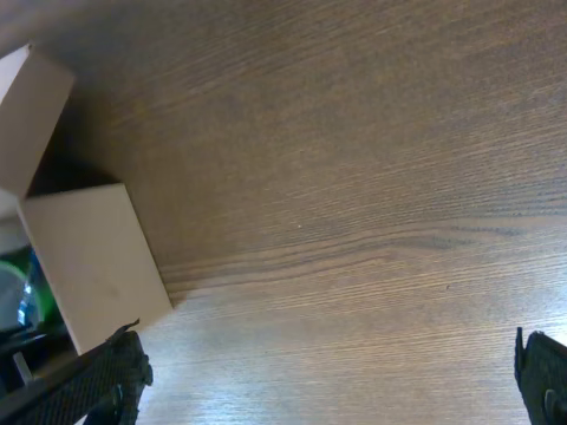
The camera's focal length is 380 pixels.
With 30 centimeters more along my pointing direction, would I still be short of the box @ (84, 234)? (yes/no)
no
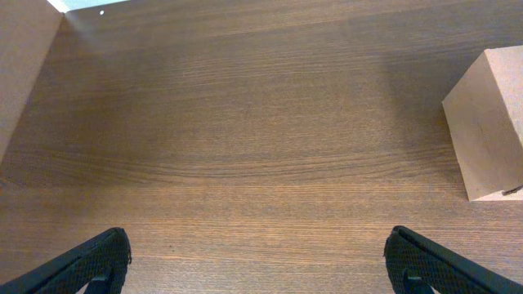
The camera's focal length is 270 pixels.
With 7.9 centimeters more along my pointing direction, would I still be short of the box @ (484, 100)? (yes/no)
yes
